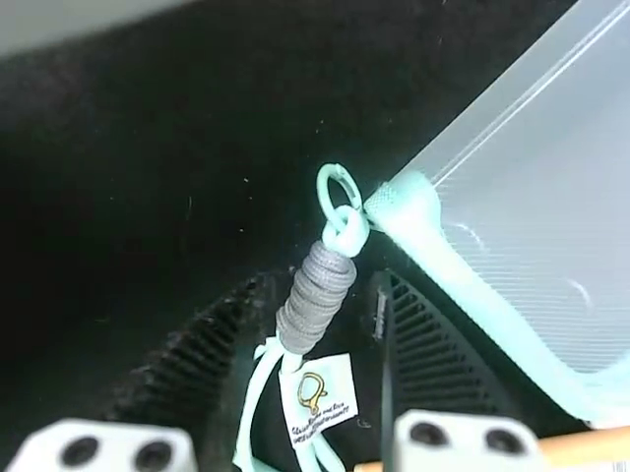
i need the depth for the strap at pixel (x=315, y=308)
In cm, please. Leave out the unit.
12.9
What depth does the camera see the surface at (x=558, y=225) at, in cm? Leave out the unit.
14.4
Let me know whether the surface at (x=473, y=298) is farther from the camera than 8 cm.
yes
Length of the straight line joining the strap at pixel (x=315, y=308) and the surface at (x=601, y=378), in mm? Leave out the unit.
111
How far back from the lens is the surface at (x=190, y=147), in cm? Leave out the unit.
13.6
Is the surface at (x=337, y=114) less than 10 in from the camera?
yes
